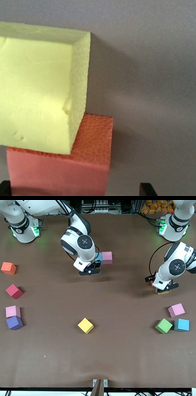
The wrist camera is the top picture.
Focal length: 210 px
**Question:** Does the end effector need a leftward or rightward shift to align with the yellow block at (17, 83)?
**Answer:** Left

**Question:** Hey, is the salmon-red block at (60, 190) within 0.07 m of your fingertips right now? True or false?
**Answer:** True

